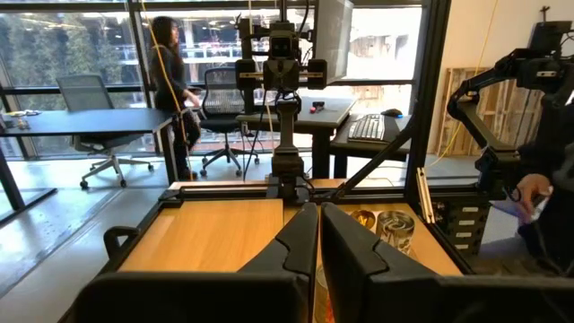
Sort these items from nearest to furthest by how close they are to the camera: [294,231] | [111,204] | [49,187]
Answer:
[294,231] < [111,204] < [49,187]

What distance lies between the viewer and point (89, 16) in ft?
9.622

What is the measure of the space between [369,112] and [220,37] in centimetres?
223.2

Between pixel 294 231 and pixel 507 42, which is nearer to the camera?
pixel 294 231

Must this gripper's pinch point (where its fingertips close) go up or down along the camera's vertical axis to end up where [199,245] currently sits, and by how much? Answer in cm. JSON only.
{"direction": "down", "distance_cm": 10.6}

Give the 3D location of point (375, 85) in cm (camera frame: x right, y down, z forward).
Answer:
(98.4, -90.4, 333.0)

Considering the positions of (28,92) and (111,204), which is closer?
(111,204)

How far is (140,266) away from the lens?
605 millimetres

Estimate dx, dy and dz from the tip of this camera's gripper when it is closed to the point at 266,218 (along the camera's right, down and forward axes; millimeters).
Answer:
(-51, 77, 407)

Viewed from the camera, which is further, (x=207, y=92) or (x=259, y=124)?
(x=207, y=92)

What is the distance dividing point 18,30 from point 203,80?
1.839 meters

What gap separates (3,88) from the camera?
2996 mm

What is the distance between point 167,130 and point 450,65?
9.263 ft

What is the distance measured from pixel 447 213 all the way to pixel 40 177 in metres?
3.618

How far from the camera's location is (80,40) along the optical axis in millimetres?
2998

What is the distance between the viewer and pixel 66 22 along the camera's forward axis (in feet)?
9.603

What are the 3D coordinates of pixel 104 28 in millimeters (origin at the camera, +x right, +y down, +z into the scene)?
(-1927, -1414, 2986)

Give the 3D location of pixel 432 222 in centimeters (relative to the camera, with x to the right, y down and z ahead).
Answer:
(37.1, 15.0, 74.9)

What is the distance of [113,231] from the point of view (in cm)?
67.8

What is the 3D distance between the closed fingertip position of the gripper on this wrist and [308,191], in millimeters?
753

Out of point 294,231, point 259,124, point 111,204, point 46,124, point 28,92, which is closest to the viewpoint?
point 294,231

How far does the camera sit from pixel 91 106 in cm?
246.3

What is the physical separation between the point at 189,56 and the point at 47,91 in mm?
1530

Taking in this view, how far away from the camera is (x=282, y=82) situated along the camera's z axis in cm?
55.2

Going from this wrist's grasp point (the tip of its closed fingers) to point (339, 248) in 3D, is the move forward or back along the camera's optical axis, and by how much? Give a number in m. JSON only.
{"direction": "back", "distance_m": 0.032}

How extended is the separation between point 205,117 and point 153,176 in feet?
2.685

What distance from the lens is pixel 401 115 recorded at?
1515mm
